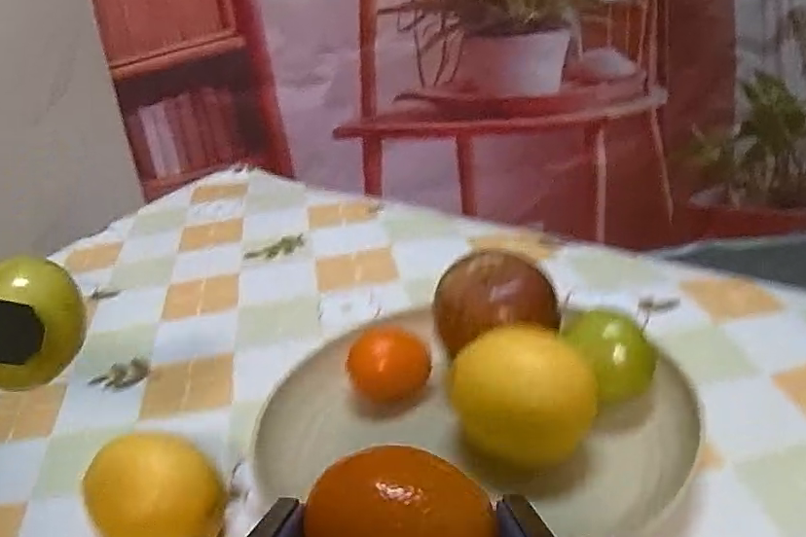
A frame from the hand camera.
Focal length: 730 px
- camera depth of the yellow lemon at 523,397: 28 cm
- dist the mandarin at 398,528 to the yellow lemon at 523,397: 16 cm
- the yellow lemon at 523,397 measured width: 6 cm
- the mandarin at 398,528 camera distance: 13 cm
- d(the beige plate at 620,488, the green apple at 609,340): 7 cm
